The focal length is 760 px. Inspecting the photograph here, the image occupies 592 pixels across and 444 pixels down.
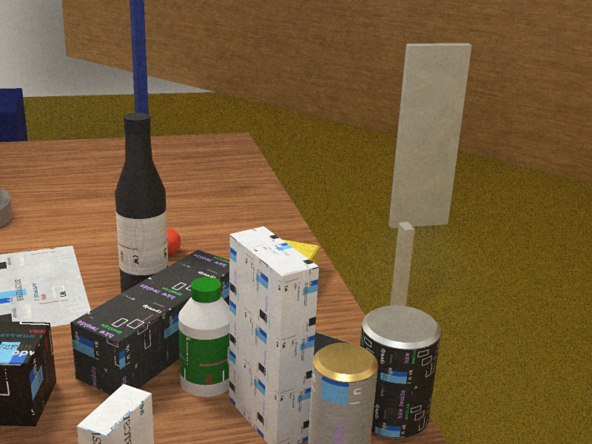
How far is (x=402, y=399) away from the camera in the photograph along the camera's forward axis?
707 mm

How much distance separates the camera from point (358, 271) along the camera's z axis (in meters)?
2.913

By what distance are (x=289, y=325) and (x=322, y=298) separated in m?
0.320

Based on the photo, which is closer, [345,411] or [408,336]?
[345,411]

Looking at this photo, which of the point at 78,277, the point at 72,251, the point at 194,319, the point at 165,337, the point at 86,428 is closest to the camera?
the point at 86,428

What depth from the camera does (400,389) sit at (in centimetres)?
70.3

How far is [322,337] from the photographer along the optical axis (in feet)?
2.872

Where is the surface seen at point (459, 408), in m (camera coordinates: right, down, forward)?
(0.467, 0.532, 2.177)

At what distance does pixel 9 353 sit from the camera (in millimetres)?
711

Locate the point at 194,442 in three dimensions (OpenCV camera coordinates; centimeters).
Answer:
(-9.5, 20.8, 71.6)

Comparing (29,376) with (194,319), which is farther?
(194,319)

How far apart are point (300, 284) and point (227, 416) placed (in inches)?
7.49

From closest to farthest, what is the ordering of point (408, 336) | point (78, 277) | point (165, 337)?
point (408, 336) < point (165, 337) < point (78, 277)

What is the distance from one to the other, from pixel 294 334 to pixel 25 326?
0.922ft

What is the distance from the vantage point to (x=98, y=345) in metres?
0.758

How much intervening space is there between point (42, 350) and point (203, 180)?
24.72 inches

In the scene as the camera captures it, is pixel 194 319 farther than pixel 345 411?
Yes

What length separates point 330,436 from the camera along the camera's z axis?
2.036 feet

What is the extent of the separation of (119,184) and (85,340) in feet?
0.684

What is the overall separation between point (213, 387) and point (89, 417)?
18.2cm

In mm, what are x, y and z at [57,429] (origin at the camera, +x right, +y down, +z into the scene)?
(-228, 198, 725)

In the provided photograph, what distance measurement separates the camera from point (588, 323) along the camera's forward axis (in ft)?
8.646

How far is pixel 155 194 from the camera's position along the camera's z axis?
2.938 ft
